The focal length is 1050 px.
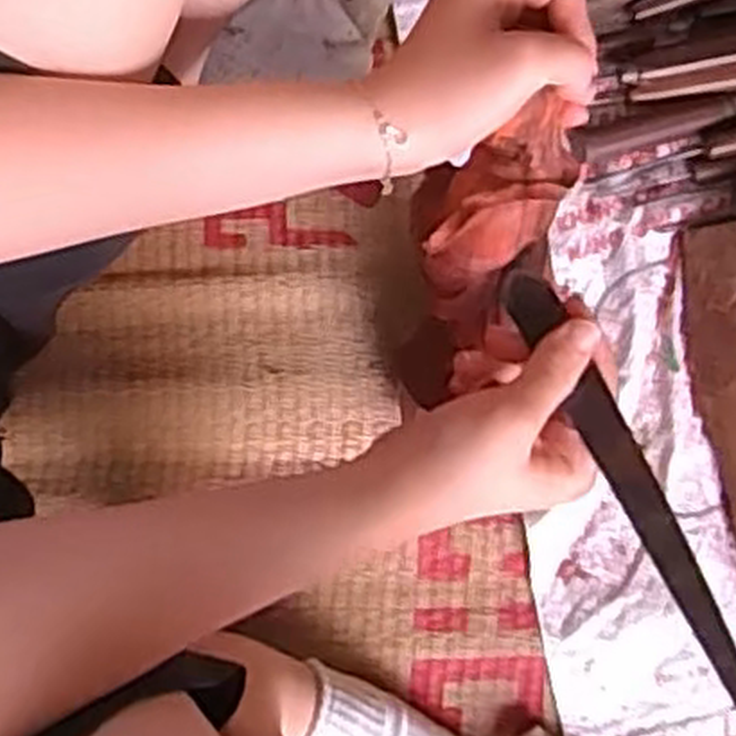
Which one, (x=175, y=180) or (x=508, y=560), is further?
(x=508, y=560)

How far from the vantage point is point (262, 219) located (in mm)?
641

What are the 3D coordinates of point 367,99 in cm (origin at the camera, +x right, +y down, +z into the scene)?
(-0.1, -10.5, 39.9)

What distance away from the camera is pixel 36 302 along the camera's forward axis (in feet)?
1.42

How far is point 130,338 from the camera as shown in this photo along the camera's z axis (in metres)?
0.63

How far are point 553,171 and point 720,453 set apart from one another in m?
0.26

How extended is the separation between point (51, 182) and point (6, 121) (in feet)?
0.09

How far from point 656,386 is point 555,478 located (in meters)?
0.22

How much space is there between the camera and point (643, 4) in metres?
0.65

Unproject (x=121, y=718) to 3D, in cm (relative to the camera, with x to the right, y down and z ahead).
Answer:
(-8.6, 11.8, 37.8)

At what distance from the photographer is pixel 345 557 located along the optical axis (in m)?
0.41

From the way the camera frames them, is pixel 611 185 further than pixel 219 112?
Yes

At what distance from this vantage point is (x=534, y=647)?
0.65m

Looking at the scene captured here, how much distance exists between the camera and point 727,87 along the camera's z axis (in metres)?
0.64

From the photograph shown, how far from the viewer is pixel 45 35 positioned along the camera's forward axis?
352mm

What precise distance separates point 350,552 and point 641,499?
0.13 m

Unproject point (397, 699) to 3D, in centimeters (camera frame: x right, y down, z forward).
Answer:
(1.4, 17.9, 62.5)

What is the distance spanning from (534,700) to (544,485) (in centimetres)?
24.2

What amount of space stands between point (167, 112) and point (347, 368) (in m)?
0.28

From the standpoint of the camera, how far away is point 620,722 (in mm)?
648
